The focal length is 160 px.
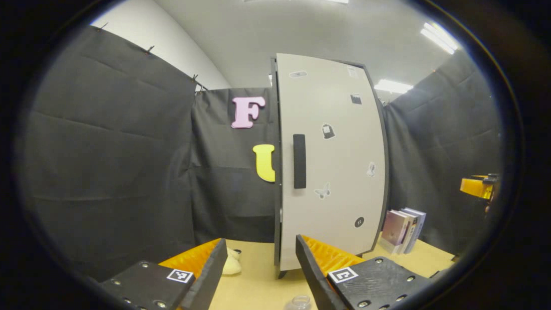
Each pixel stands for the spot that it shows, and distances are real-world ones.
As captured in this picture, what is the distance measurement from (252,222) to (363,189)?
912mm

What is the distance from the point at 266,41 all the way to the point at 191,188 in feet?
9.663

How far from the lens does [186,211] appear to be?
40.94 inches

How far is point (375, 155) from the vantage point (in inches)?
18.36

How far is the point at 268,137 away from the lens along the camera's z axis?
4.577ft

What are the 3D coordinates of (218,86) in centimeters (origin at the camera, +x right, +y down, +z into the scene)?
(-119.3, -170.2, 302.1)

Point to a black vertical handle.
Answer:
(298, 161)

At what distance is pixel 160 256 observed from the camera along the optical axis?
633 mm

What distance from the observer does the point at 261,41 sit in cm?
225.8

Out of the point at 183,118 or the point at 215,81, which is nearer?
the point at 183,118

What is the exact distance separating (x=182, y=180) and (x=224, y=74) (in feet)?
11.292

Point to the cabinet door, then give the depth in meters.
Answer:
(333,168), 0.447 meters

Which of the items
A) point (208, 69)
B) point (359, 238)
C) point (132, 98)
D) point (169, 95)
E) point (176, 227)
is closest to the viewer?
point (359, 238)

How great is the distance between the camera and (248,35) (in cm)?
206.1

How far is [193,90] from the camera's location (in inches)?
55.27

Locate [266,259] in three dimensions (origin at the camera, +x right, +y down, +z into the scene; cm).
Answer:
(-2.7, 61.3, 67.2)

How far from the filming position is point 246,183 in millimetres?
1196

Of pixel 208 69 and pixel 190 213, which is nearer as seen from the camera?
pixel 190 213

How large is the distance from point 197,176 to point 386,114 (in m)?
1.863
